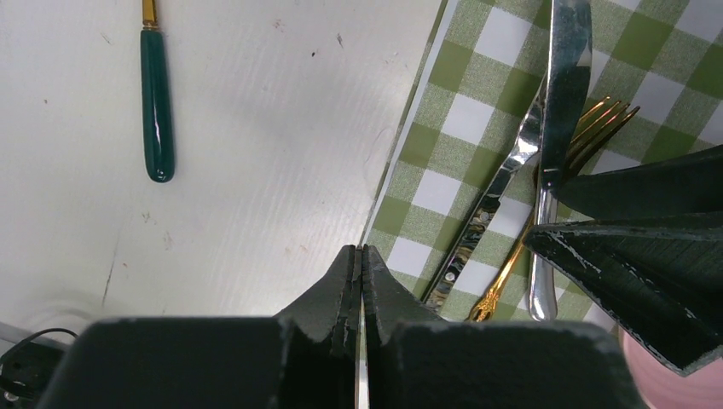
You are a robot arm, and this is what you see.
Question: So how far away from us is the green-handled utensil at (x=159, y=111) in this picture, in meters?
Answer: 0.21 meters

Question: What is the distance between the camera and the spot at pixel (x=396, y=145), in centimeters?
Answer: 23 centimeters

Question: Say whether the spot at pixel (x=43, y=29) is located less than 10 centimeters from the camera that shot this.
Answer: no

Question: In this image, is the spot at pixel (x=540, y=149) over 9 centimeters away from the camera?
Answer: yes

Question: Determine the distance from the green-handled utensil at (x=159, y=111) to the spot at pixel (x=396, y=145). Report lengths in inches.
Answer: 5 inches

